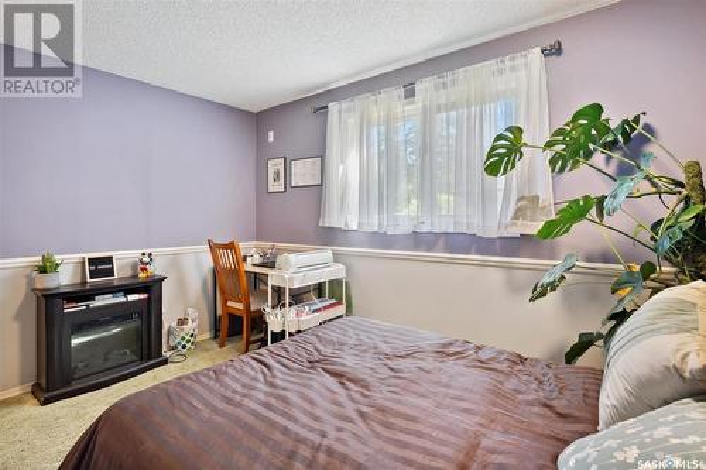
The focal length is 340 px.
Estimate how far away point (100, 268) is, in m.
2.703
